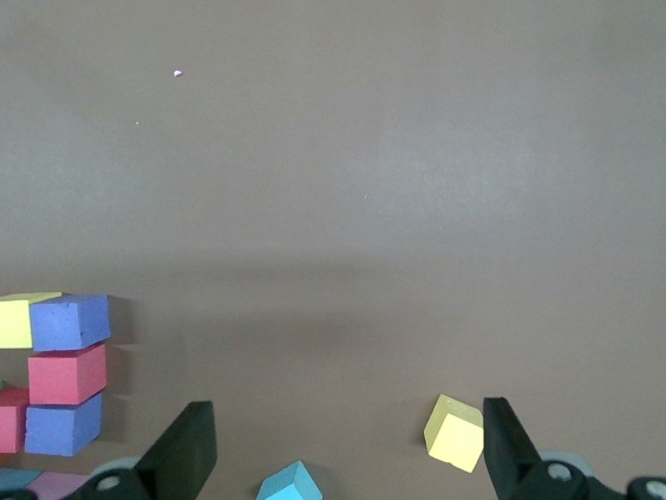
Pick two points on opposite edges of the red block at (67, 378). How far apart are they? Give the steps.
Physical size ≈ 6.4 cm
Opposite edges: (65, 351), (69, 403)
Size in pixels = √((69 - 65)² + (403 - 351)²) = 52 px
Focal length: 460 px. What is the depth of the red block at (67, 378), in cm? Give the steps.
Distance from the camera = focal length × physical size / size in pixels = 460 × 6.4 / 52 = 56.6 cm
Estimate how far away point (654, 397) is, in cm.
62.2
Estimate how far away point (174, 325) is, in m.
0.616
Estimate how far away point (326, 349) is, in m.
0.617
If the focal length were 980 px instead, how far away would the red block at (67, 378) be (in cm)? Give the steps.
Distance from the camera = focal length × physical size / size in pixels = 980 × 6.4 / 52 = 120.6 cm
